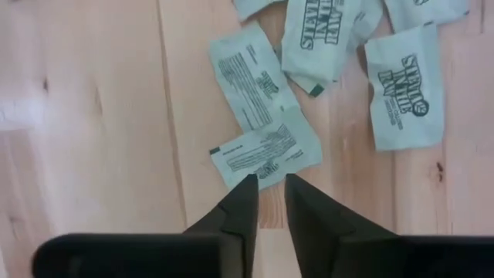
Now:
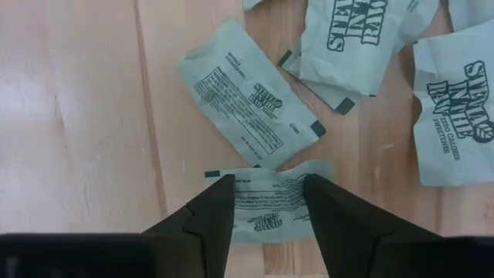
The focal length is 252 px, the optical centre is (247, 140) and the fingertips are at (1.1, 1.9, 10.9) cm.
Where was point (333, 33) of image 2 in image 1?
[305, 36]
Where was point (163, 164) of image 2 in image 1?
[178, 139]
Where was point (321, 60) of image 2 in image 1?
[297, 56]
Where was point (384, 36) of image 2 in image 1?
[341, 38]
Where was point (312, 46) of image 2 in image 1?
[289, 46]
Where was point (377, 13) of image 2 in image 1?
[335, 21]
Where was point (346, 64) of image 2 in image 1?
[315, 58]
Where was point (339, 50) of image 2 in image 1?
[309, 48]
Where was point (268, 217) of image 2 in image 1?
[266, 165]
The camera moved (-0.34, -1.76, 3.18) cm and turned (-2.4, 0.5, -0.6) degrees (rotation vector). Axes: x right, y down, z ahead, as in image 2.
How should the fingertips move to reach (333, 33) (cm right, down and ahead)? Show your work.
In image 1: (305, 36)
Lens distortion: small
Without the rotation = (305, 36) rotated by (2.4, -0.5, 0.6) degrees = (305, 24)
Shift in x = 305 - 333 = -28 px
Pixels from centre = 305 - 247 = 58 px
Depth = (focal length * move right - pixels from centre * move ahead) / shift = (252 * (-0.34) - 58 * 3.18) / (-28) = (-85.68 - 184.44) / (-28) = -270.12 / (-28) = 9.6 cm
Right of the camera = (x - centre x) * depth / focal length = (333 - 247) * 9.6 / 252 = 3.3 cm
Down from the camera = (y - centre y) * depth / focal length = (33 - 140) * 9.6 / 252 = -4.1 cm
Offset = (right, down, depth) - fingertips = (3.3, -4.1, 9.6) - (1.1, 1.9, 10.9) = (2.2, -6.0, -1.3) cm
Is that point where the fingertips would close? no
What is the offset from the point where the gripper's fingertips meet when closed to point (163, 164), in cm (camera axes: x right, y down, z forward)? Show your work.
In image 1: (178, 139)
Lens distortion: small
Without the rotation = (178, 139) rotated by (2.4, -0.5, 0.6) degrees = (176, 128)
Shift in y = 128 - 164 = -36 px
Pixels from centre = 128 - 140 = -12 px
Depth = (focal length * move down - pixels from centre * move ahead) / shift = (252 * (-1.76) - (-12) * 3.18) / (-36) = (-443.52 - (-38.16)) / (-36) = -405.36 / (-36) = 11.3 cm
Right of the camera = (x - centre x) * depth / focal length = (163 - 247) * 11.3 / 252 = -3.8 cm
Down from the camera = (y - centre y) * depth / focal length = (164 - 140) * 11.3 / 252 = 1.1 cm
Offset = (right, down, depth) - fingertips = (-3.8, 1.1, 11.3) - (1.1, 1.9, 10.9) = (-4.9, -0.8, 0.4) cm
Is that point where the fingertips would close? maybe
